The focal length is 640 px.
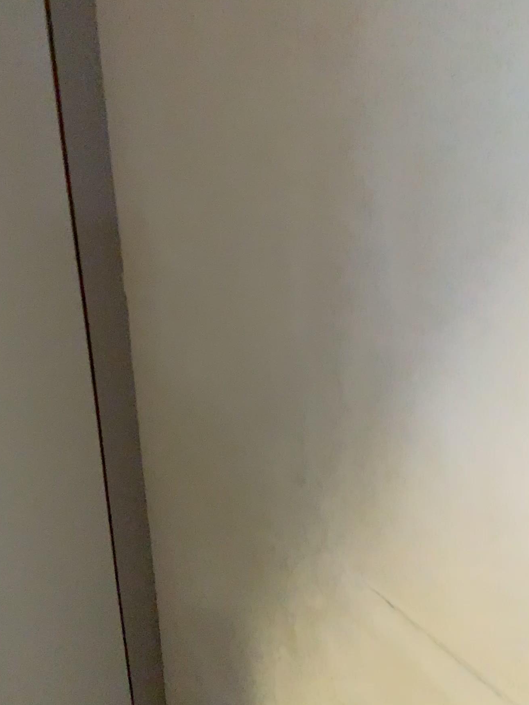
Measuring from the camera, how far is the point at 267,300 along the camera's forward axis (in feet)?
1.52

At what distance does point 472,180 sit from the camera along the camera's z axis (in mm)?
290

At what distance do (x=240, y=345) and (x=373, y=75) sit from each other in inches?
9.6

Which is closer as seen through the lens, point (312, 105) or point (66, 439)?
point (312, 105)

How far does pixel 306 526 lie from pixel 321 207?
24 centimetres

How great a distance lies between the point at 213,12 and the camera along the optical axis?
17.6 inches

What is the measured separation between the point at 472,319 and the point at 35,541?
616 mm

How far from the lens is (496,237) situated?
0.28m

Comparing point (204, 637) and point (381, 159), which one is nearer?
point (381, 159)

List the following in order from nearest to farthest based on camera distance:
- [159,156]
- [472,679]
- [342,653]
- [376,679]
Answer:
[472,679], [376,679], [342,653], [159,156]

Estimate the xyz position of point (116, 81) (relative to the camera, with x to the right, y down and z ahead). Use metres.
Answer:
(-0.14, -0.26, 0.61)

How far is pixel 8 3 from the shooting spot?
22.5 inches

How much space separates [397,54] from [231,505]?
0.42m

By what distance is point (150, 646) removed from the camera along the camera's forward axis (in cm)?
89

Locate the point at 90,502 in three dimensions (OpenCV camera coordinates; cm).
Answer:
(-21, 18, 78)

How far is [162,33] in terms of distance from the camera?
52cm

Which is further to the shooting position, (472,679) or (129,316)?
(129,316)

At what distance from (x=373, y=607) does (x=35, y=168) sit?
50cm

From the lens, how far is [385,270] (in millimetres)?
352

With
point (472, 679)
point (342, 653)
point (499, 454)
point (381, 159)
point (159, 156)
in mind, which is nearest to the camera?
point (499, 454)

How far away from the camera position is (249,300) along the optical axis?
49 centimetres

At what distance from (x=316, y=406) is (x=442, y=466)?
0.11m

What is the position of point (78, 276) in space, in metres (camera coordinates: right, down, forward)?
(-0.20, -0.08, 0.68)
